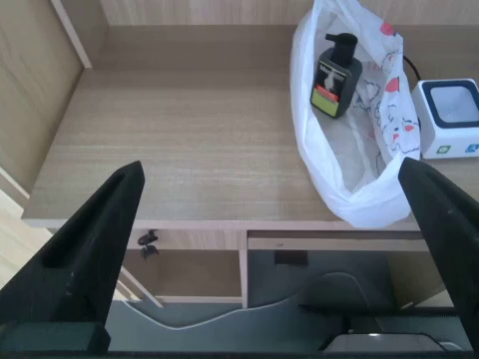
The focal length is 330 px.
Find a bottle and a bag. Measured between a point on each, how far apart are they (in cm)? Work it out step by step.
Bottle: at (337, 73), depth ≈ 48.7 cm
Bag: at (355, 146), depth ≈ 52.3 cm
Difference across the image ≈ 11.2 cm
Depth difference = 52.3 − 48.7 = 3.6 cm
Total distance = √(difference across the image² + depth difference²) = √(11.2² + 3.6²) = 11.8 cm
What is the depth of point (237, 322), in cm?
105.4
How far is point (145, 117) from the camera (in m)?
0.556
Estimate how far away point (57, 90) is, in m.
0.564
